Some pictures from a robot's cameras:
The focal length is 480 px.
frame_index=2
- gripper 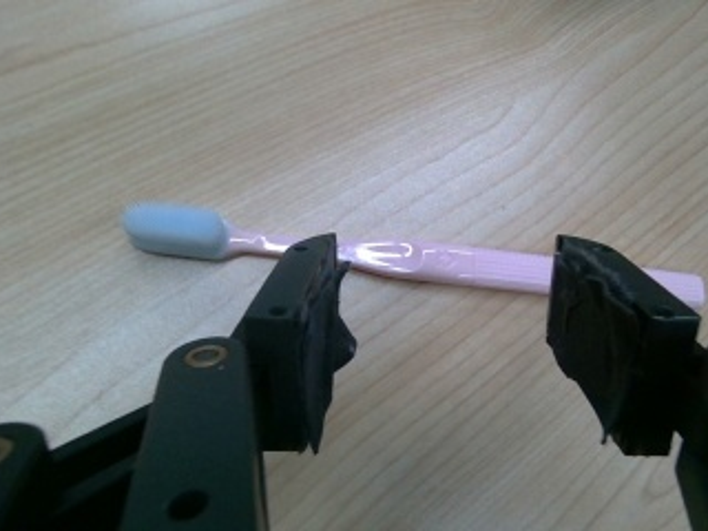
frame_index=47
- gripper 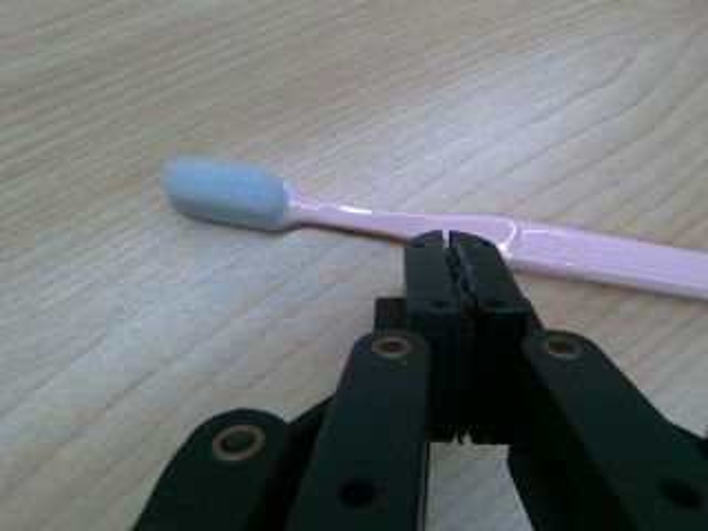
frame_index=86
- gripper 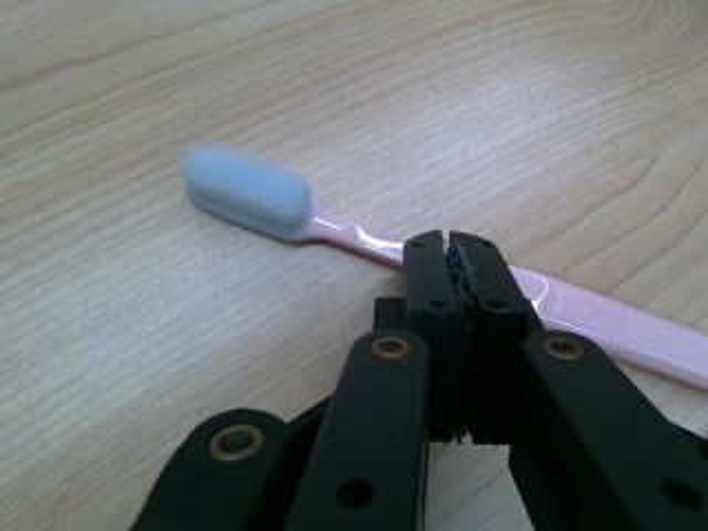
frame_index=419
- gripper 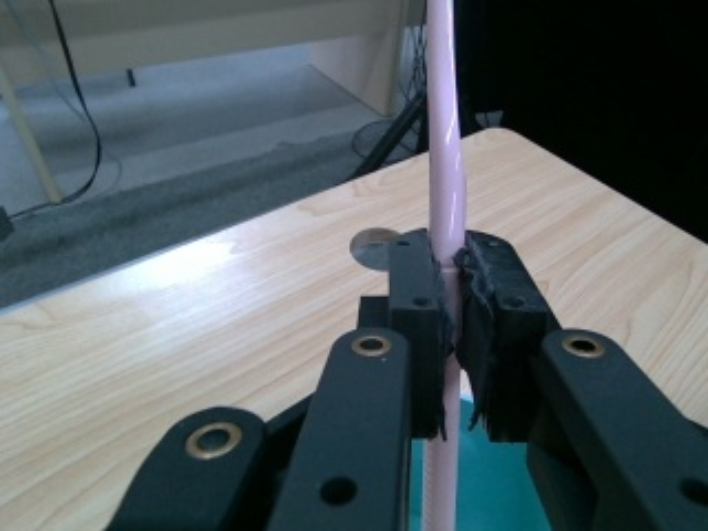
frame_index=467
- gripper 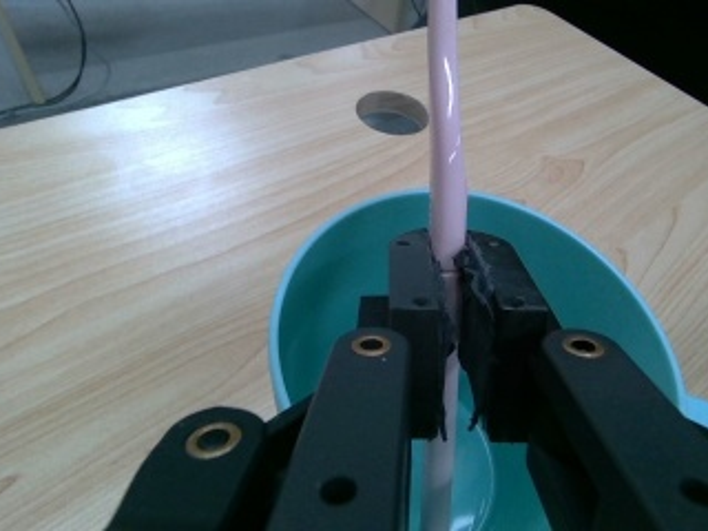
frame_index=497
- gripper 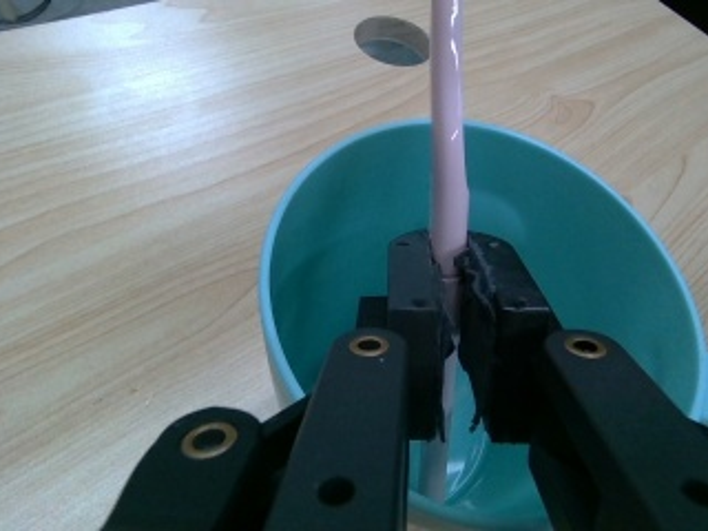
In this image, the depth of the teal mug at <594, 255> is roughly 0.12 m.
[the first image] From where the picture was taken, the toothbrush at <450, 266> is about 0.15 m away.
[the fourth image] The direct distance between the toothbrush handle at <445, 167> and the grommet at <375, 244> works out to 0.29 m.
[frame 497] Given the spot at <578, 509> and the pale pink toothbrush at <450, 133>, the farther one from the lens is the pale pink toothbrush at <450, 133>.
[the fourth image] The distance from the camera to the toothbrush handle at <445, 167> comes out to 0.10 m.
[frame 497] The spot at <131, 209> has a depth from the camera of 0.21 m.
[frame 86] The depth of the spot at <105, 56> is 0.12 m.
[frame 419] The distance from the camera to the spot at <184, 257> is 0.36 m.
